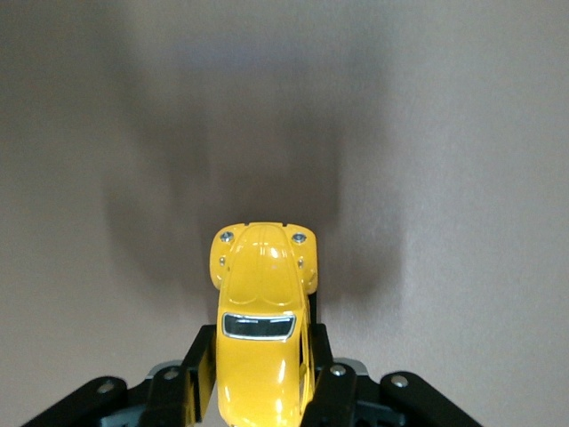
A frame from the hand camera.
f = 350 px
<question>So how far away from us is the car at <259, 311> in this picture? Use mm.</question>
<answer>126 mm.</answer>
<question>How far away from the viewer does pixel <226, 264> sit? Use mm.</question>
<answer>135 mm.</answer>
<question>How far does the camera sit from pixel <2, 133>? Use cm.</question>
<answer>16.3 cm.</answer>
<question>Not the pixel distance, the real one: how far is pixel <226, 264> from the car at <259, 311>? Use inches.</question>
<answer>0.9 in.</answer>
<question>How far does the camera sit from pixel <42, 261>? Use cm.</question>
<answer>17.2 cm.</answer>
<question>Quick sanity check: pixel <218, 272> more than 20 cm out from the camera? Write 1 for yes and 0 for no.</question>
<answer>0</answer>
